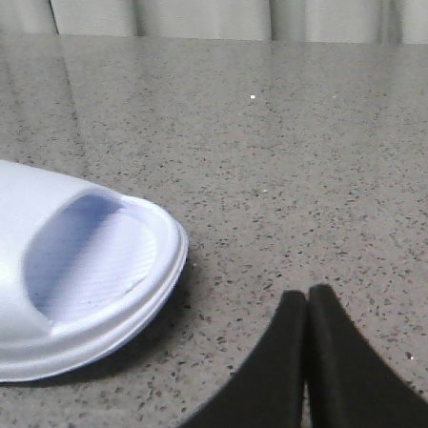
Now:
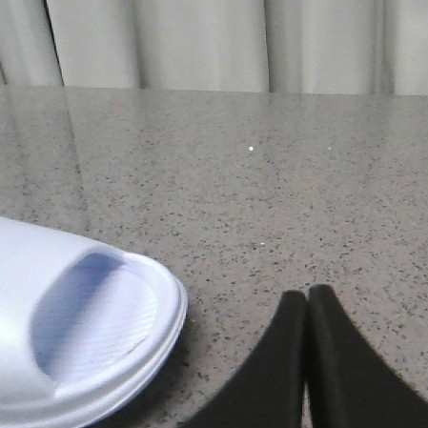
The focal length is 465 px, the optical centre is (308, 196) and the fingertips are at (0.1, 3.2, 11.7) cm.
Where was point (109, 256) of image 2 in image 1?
[106, 199]
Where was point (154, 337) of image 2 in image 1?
[153, 278]
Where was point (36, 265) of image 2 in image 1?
[29, 205]
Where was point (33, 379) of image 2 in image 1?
[28, 318]
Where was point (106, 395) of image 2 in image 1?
[104, 334]
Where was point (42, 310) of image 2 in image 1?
[37, 251]
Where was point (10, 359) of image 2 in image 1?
[4, 298]
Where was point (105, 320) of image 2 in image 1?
[104, 262]
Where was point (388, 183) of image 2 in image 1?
[395, 132]
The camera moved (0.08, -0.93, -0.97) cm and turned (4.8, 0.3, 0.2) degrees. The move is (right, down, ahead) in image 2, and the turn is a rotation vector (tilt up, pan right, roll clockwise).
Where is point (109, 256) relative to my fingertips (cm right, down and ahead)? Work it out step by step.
Match in image 1: (106, 199)
Lens distortion: small
With the camera's turn undone = (106, 199) rotated by (-4.8, -0.3, -0.2) degrees = (102, 239)
Parallax in y = 239 - 256 = -17 px
Pixels from centre = 239 - 196 = 43 px
Depth = (focal length * move down - pixels from centre * move ahead) / parallax = (465 * (-0.93) - 43 * (-0.97)) / (-17) = (-432.45 - (-41.71)) / (-17) = -390.74 / (-17) = 23.0 cm
Right of the camera = (x - centre x) * depth / focal length = (109 - 308) * 23.0 / 465 = -9.8 cm
Down from the camera = (y - centre y) * depth / focal length = (256 - 196) * 23.0 / 465 = 3.0 cm
From the fingertips = (right, down, depth) - fingertips = (-9.8, 3.0, 23.0) - (0.1, 3.2, 11.7) = (-9.9, -0.2, 11.3) cm
Between the fingers? no
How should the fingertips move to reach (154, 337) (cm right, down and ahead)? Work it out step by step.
Match in image 1: (153, 278)
Lens distortion: small
With the camera's turn undone = (153, 278) rotated by (-4.8, -0.3, -0.2) degrees = (148, 320)
Parallax in y = 320 - 337 = -17 px
Pixels from centre = 320 - 196 = 124 px
Depth = (focal length * move down - pixels from centre * move ahead) / parallax = (465 * (-0.93) - 124 * (-0.97)) / (-17) = (-432.45 - (-120.28)) / (-17) = -312.17 / (-17) = 18.4 cm
Right of the camera = (x - centre x) * depth / focal length = (154 - 308) * 18.4 / 465 = -6.1 cm
Down from the camera = (y - centre y) * depth / focal length = (337 - 196) * 18.4 / 465 = 5.6 cm
From the fingertips = (right, down, depth) - fingertips = (-6.1, 5.6, 18.4) - (0.1, 3.2, 11.7) = (-6.2, 2.4, 6.7) cm
Between the fingers? no
